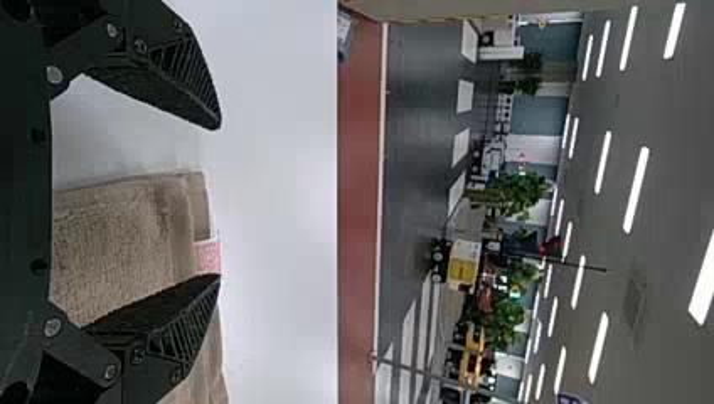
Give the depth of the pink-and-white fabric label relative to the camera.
~0.23 metres
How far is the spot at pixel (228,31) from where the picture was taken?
~0.23 metres
